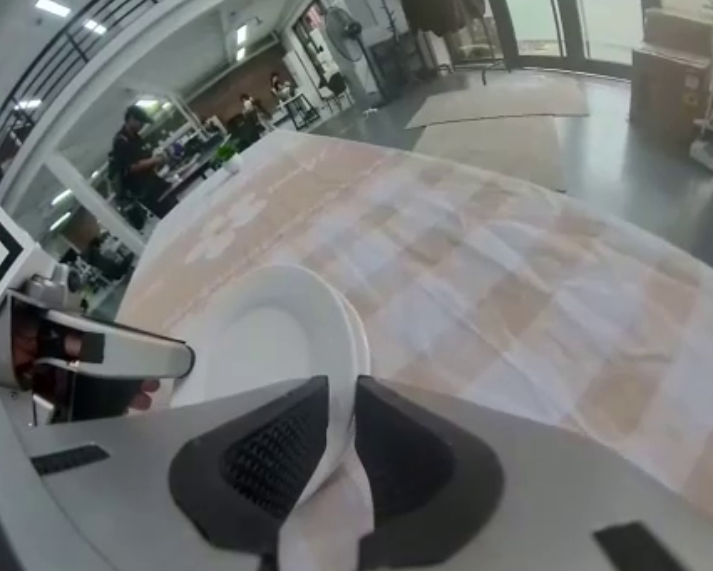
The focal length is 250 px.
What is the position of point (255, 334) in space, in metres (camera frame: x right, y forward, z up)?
(-0.063, 0.152, -0.032)

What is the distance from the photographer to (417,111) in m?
2.25

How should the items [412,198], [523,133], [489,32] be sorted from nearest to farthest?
[412,198] → [523,133] → [489,32]

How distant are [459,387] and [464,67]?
13.321 feet

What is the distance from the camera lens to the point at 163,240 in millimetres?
554

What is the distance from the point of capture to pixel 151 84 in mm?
2451

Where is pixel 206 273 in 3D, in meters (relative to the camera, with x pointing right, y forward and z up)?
(-0.203, 0.310, 0.012)

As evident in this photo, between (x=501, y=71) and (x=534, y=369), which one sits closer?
(x=534, y=369)

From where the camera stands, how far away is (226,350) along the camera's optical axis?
0.16 meters

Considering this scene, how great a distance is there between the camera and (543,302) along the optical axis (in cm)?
12.2

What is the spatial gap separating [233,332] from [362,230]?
0.14m

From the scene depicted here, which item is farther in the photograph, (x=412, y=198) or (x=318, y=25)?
(x=318, y=25)

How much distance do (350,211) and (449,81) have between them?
355.8cm

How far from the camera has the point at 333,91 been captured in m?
3.58

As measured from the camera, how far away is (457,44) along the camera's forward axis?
230.5 cm

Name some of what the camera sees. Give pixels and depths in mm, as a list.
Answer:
- plate (251, 335): 152 mm

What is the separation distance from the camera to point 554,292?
122 mm

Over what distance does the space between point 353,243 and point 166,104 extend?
4974 millimetres
